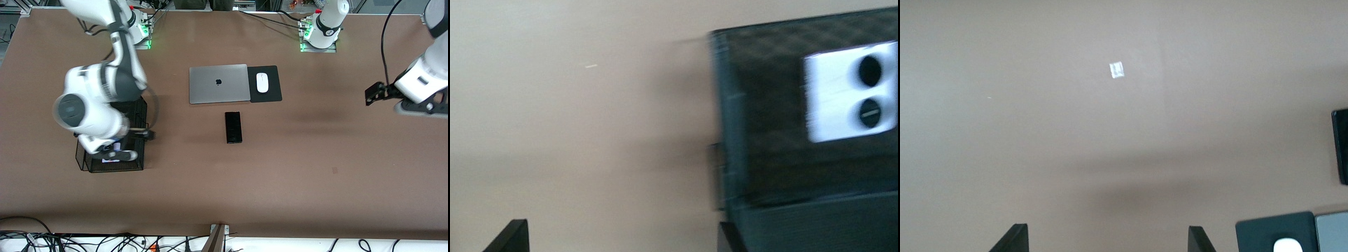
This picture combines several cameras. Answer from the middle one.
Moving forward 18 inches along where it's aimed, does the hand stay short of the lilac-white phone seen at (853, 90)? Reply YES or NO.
NO
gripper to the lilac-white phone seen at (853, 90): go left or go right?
right
